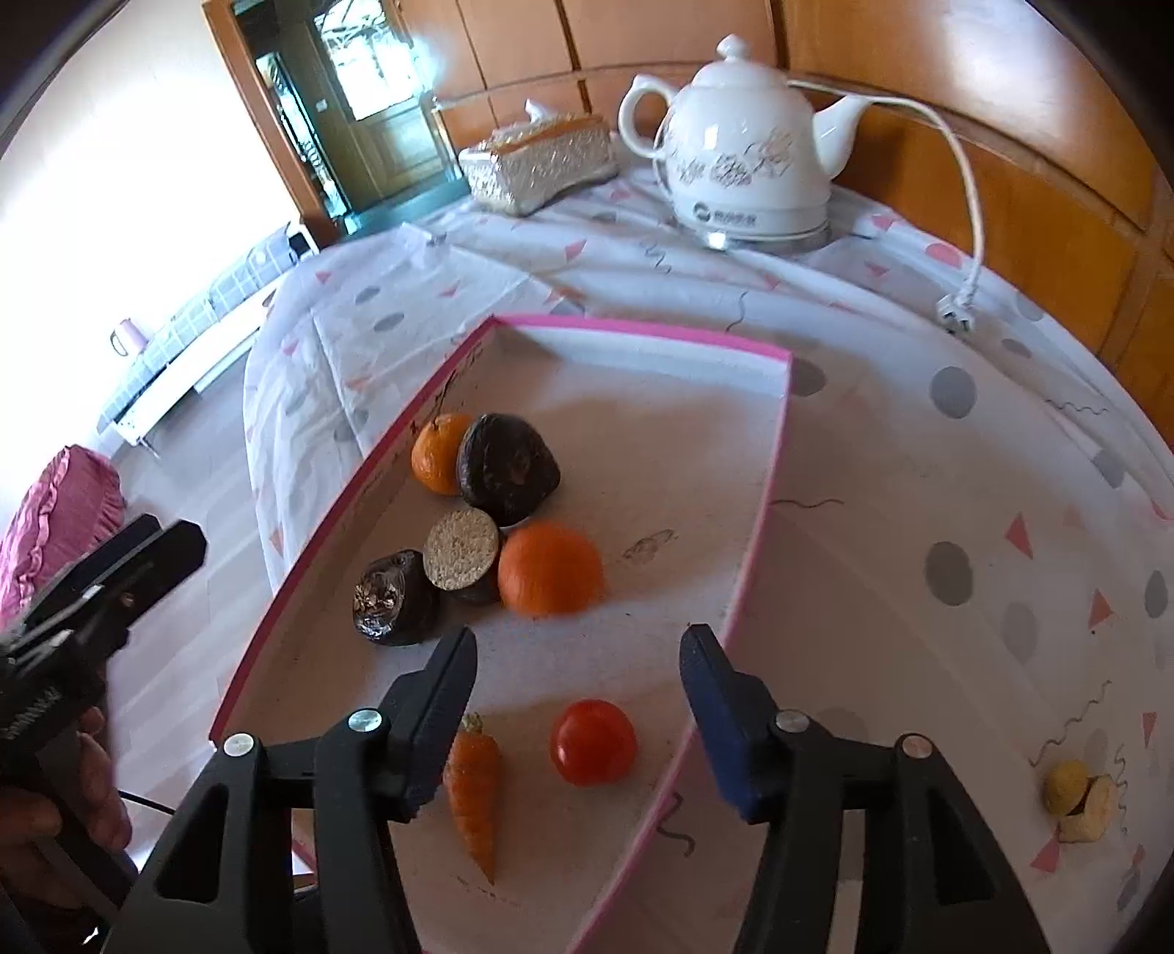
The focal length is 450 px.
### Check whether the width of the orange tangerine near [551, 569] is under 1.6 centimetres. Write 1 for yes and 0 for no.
0

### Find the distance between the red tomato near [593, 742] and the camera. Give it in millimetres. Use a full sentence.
Along the camera's viewing axis, the red tomato near [593, 742] is 131 millimetres out.

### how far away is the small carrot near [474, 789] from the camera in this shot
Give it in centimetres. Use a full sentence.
The camera sees the small carrot near [474, 789] at a depth of 13.4 centimetres.

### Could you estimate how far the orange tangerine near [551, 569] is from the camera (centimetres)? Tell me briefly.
The orange tangerine near [551, 569] sits 15.9 centimetres from the camera.

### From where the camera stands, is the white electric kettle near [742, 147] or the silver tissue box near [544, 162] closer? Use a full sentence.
In the comparison between the white electric kettle near [742, 147] and the silver tissue box near [544, 162], the closer to the camera is the white electric kettle.

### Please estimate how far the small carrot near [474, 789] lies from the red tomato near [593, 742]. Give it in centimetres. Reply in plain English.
Straight-line distance, the small carrot near [474, 789] to the red tomato near [593, 742]: 4.7 centimetres.

